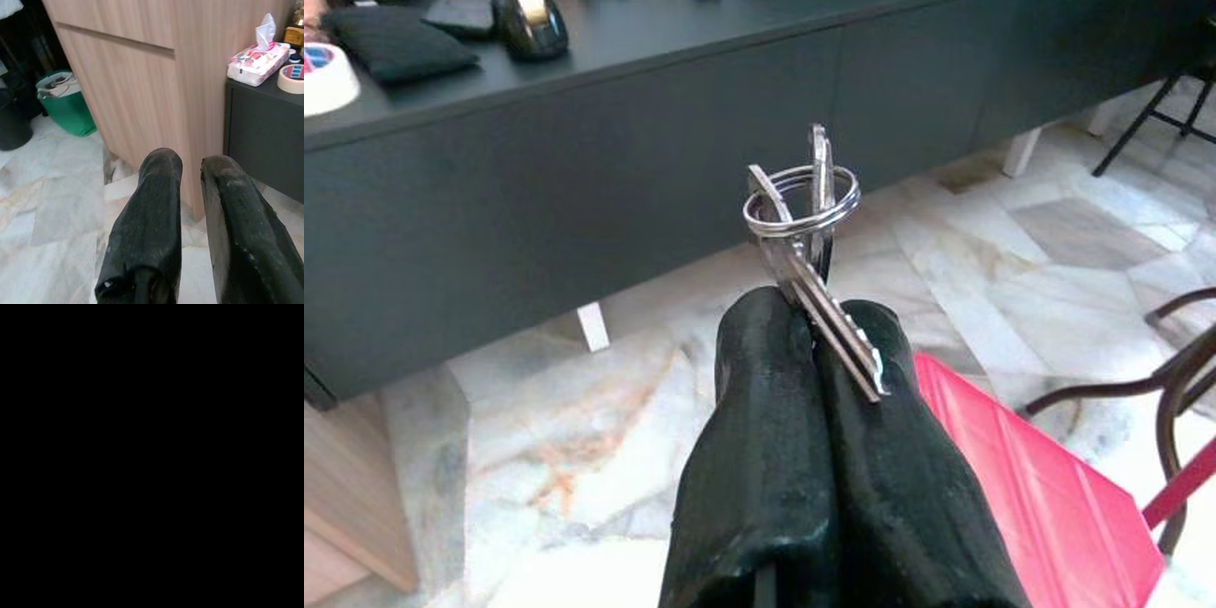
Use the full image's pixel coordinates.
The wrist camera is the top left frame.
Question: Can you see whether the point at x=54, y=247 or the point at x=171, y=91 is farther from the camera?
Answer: the point at x=54, y=247

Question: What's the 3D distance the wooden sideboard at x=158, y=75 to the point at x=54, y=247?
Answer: approx. 80.7 cm

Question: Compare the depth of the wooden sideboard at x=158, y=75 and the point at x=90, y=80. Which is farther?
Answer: the point at x=90, y=80

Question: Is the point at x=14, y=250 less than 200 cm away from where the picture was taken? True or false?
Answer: true

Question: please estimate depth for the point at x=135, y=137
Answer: approx. 91.8 cm

